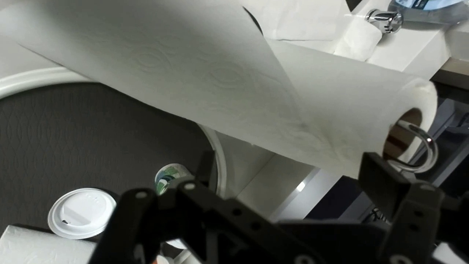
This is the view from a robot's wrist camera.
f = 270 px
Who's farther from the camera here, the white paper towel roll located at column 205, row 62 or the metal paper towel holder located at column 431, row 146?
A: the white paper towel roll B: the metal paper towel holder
A
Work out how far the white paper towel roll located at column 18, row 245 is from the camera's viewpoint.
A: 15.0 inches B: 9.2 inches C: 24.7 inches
A
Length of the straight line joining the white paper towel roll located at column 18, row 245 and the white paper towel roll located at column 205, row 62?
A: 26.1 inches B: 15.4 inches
B
